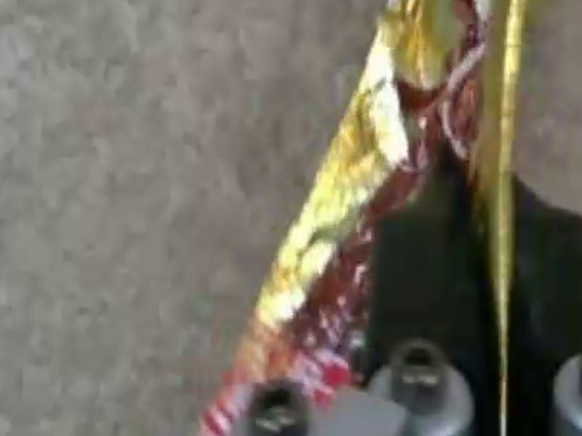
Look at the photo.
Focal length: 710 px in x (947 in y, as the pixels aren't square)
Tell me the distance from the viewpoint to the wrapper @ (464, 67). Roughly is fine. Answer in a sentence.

In this image, the depth of the wrapper @ (464, 67) is roughly 12 cm.

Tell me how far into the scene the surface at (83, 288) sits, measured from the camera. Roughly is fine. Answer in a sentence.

The camera sees the surface at (83, 288) at a depth of 13 cm.

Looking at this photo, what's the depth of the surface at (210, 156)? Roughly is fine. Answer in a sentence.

In this image, the depth of the surface at (210, 156) is roughly 14 cm.

